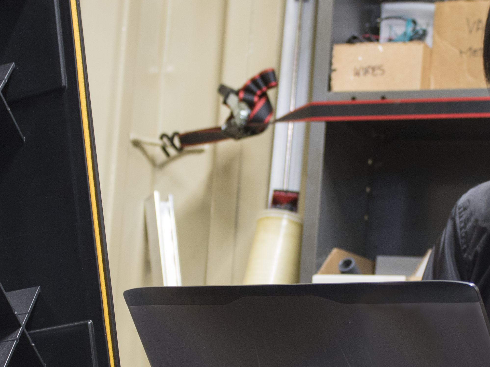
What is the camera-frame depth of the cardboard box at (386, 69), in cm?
223.4
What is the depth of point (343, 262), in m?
2.29
